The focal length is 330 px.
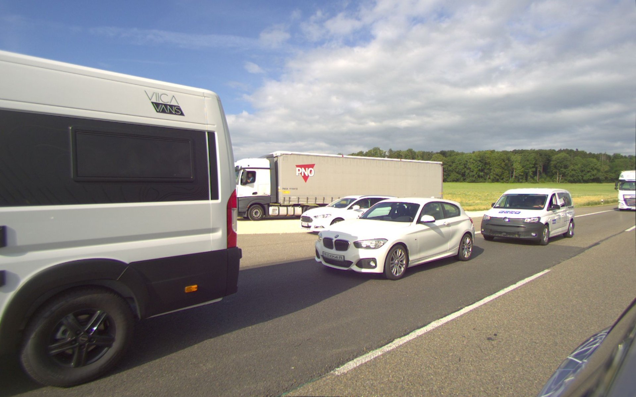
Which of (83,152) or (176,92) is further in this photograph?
(83,152)

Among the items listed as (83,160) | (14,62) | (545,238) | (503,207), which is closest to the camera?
(14,62)

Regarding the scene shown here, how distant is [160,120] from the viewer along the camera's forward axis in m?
3.00

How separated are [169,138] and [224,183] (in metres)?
0.66

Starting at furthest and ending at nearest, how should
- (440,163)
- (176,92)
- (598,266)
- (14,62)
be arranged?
(440,163), (598,266), (176,92), (14,62)

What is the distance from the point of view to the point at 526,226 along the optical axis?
9812 mm

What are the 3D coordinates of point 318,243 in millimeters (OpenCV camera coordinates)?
(101, 920, 6424)

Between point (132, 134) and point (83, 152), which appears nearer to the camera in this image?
point (132, 134)

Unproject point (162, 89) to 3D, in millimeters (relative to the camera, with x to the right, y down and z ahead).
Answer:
(-1397, -931, 3032)

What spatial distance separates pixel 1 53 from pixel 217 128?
163cm

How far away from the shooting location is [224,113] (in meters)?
3.43

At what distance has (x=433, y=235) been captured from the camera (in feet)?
21.4

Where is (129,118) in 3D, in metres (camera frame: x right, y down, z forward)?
(-1.59, -0.63, 2.84)

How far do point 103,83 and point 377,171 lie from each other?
21322 mm

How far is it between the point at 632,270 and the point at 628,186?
119 feet

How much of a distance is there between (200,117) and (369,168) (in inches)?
797

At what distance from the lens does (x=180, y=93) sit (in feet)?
10.3

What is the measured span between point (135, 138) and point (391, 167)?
22046 millimetres

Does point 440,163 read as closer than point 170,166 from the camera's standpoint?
No

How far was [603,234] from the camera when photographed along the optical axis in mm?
12476

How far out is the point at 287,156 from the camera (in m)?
20.2

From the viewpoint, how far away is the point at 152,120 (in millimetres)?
2960

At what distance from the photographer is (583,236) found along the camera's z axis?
39.0 ft
